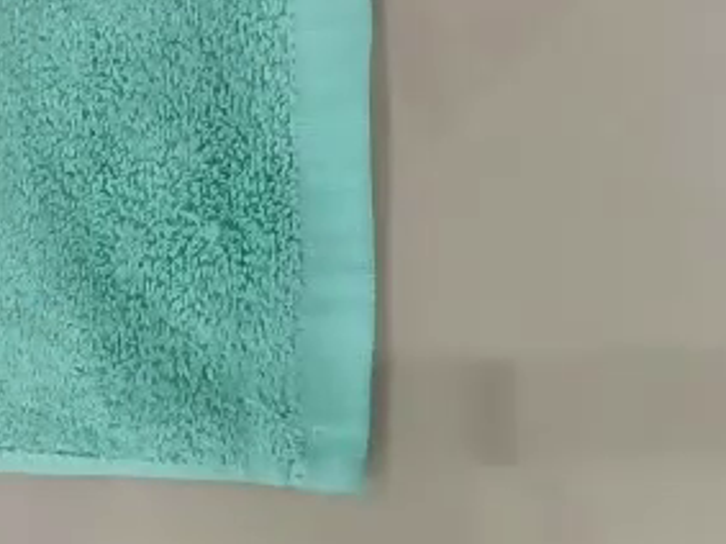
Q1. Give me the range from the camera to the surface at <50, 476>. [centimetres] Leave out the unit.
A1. 23.1

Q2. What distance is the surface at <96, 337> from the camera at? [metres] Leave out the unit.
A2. 0.220

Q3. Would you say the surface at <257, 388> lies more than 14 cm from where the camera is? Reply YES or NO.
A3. YES.

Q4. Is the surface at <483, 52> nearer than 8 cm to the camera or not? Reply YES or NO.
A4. NO.

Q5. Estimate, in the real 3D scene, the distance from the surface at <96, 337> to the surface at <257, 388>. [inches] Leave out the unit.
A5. 1.6

